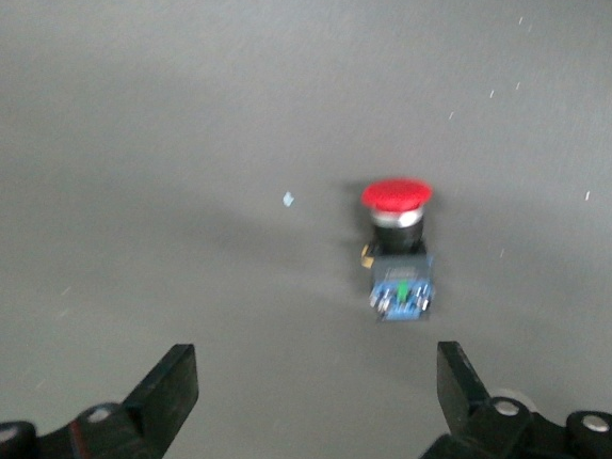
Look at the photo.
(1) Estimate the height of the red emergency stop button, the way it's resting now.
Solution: 3.4 cm
